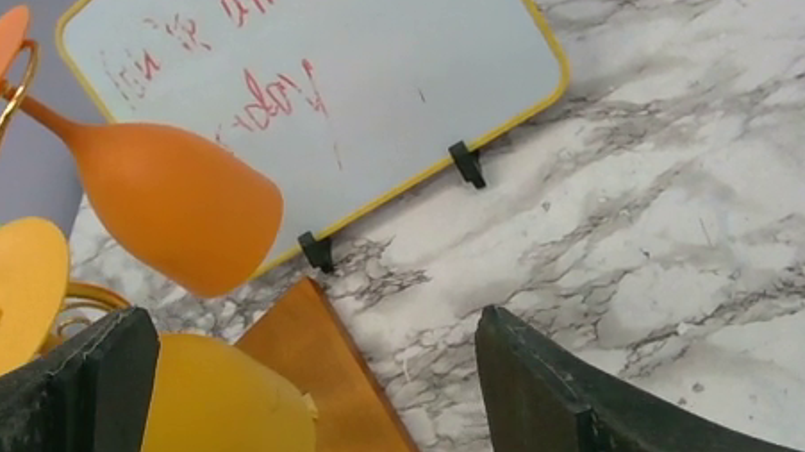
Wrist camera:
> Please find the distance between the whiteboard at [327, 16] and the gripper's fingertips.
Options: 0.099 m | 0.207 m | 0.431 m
0.431 m
